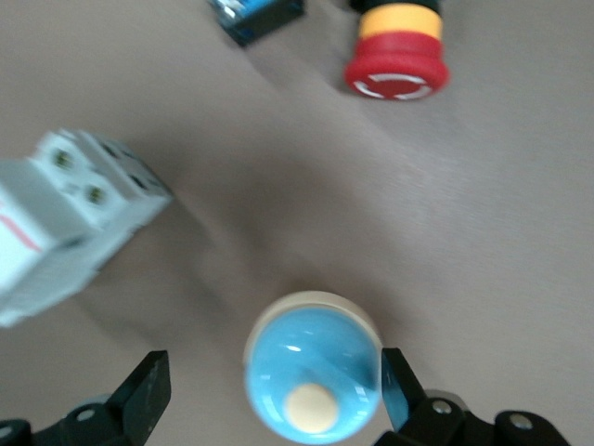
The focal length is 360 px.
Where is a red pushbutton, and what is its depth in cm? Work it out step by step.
Location: (399, 65)
Opposite edges: (348, 65), (445, 65)
Apparent size = 445 − 348 = 97 px
Physical size ≈ 3.3 cm
Distance from the camera = focal length × physical size / apparent size = 360 × 3.3 / 97 = 12.2 cm
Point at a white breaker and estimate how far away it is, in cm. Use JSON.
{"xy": [77, 199], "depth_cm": 12.9}
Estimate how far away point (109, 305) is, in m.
0.181
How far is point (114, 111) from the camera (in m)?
0.165
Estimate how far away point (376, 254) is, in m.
0.164
